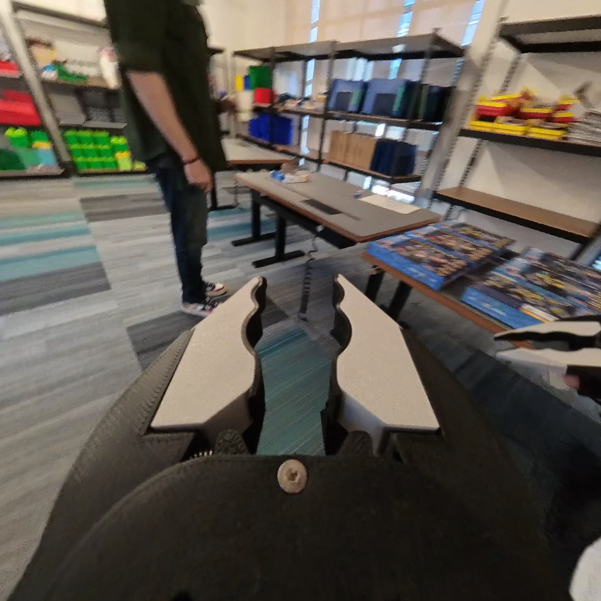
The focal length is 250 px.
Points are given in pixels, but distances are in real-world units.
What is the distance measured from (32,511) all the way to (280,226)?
80.39 inches

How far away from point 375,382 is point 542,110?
302.2 cm

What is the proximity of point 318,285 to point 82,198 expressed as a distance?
3244mm

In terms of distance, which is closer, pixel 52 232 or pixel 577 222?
pixel 577 222

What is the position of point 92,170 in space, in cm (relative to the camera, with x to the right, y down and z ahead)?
(-314.9, -197.7, 382.3)

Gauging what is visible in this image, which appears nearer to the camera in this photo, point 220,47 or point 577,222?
point 577,222

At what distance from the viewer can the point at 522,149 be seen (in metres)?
2.349

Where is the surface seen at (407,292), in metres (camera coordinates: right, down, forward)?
(0.593, -0.044, 1.399)

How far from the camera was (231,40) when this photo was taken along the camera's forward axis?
4.534 metres

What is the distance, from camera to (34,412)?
1101 millimetres

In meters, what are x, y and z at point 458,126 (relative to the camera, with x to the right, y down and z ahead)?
(1.672, -1.845, 2.675)

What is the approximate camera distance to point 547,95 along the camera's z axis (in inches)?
83.88

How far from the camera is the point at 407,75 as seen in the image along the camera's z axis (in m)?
2.902

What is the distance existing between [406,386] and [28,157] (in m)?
5.331

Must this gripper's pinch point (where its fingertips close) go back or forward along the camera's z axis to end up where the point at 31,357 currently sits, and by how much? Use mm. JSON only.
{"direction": "forward", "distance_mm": 1158}

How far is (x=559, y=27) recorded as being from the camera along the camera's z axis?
1.638 m

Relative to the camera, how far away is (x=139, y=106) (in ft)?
3.157

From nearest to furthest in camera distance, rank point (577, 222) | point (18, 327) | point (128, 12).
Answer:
point (128, 12)
point (18, 327)
point (577, 222)

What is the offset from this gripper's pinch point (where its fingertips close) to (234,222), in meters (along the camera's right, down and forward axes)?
(-0.793, -0.922, 2.870)

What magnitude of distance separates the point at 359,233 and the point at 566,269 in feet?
2.763

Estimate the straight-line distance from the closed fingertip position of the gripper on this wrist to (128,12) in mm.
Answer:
1217

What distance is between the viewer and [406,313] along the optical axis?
1.951 metres

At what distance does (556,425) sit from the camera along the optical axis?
1.321 m

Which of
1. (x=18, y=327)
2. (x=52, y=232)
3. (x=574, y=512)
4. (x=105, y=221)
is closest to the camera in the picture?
(x=574, y=512)

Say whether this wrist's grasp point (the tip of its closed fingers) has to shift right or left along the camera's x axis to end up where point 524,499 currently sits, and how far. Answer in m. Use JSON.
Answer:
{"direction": "right", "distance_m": 0.045}

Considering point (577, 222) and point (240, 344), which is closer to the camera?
point (240, 344)

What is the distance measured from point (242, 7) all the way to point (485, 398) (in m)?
6.712
